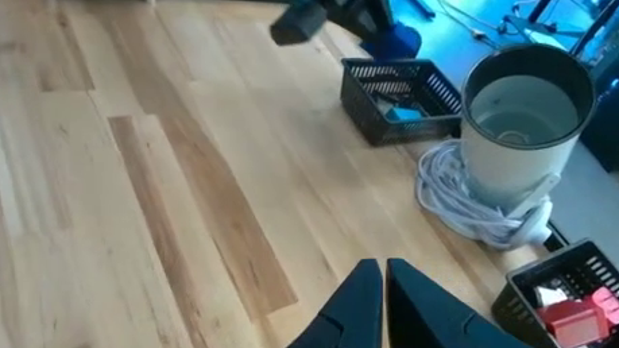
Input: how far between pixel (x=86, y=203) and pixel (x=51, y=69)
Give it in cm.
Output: ~16.6cm
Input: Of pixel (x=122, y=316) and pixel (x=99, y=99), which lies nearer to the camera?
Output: pixel (x=122, y=316)
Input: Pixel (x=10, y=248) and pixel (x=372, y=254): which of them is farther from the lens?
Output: pixel (x=372, y=254)
